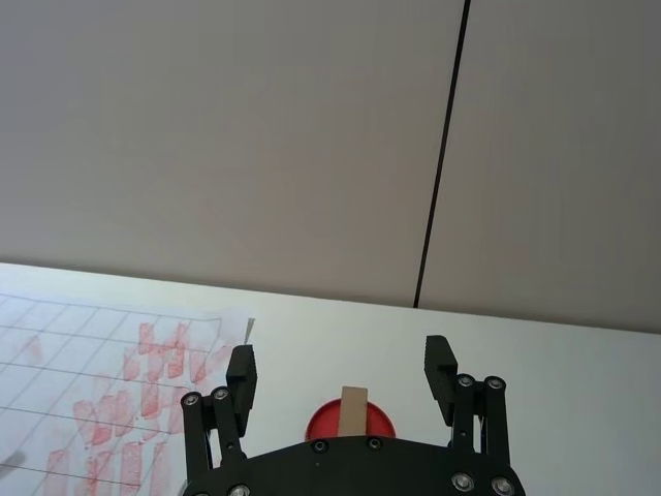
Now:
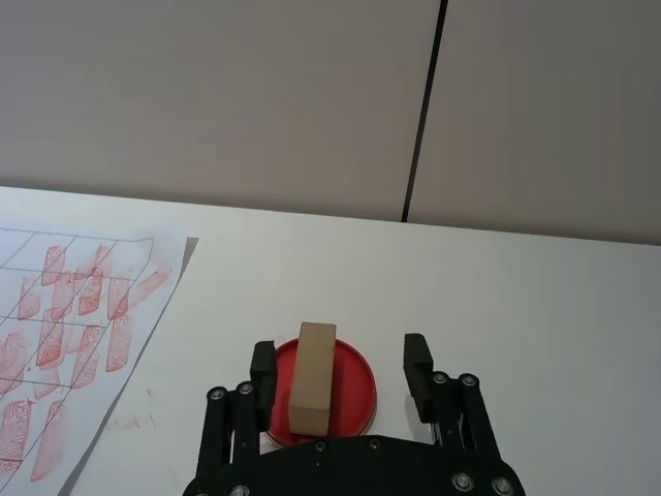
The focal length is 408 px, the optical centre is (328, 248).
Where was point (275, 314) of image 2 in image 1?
[318, 380]
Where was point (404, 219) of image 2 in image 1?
[416, 305]
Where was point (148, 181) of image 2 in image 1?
[215, 272]
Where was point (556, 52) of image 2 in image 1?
[520, 193]
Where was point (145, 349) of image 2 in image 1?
hidden
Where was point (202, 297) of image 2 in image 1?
[262, 365]
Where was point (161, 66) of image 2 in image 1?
[240, 195]
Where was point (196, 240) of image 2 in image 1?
[253, 320]
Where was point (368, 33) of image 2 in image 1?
[389, 179]
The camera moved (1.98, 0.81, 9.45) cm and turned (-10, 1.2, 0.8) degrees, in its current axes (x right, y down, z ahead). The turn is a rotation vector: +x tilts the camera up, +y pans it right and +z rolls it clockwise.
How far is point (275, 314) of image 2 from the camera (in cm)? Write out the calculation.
In image 1: (318, 380)
Lens distortion: small
With the camera's turn undone = (318, 380) rotated by (10, -1.2, -0.8) degrees = (311, 305)
Parallax in x = 311 − 275 = 36 px
Pixels from centre = 311 − 328 = -17 px
Depth = (focal length × move right − pixels from centre × move ahead) / parallax = (408 × 1.98 − (-17) × 9.45) / 36 = (807.84 − (-160.65)) / 36 = 968.49 / 36 = 26.9 cm
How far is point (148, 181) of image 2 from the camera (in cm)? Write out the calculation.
In image 1: (215, 272)
Lens distortion: small
With the camera's turn undone = (215, 272) rotated by (10, -1.2, -0.8) degrees = (205, 202)
Parallax in x = 205 − 148 = 57 px
Pixels from centre = 205 − 328 = -123 px
Depth = (focal length × move right − pixels from centre × move ahead) / parallax = (408 × 1.98 − (-123) × 9.45) / 57 = (807.84 − (-1162.35)) / 57 = 1970.19 / 57 = 34.6 cm
